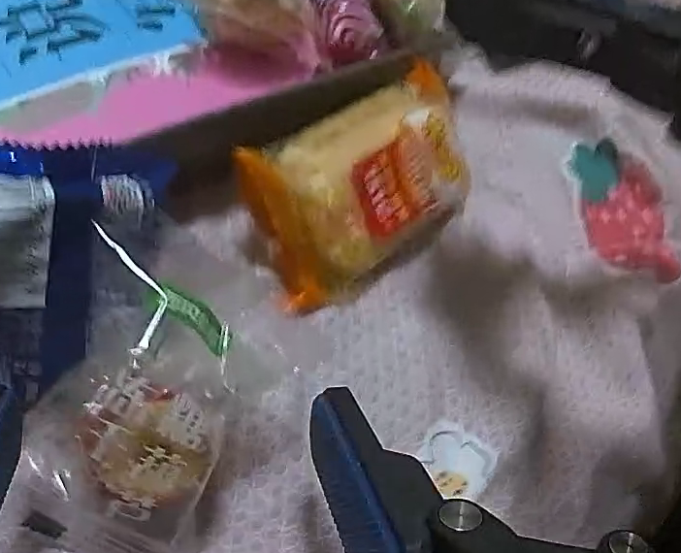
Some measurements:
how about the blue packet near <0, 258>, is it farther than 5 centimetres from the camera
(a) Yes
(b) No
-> (a)
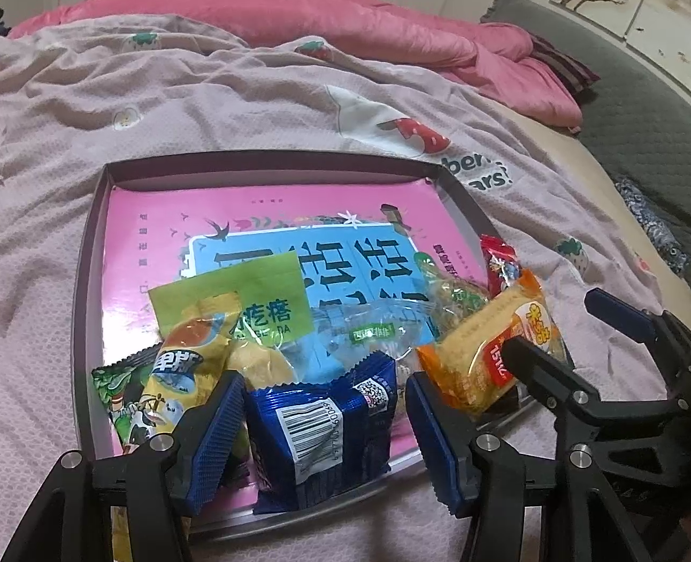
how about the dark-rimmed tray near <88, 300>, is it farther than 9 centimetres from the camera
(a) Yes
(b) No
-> (a)
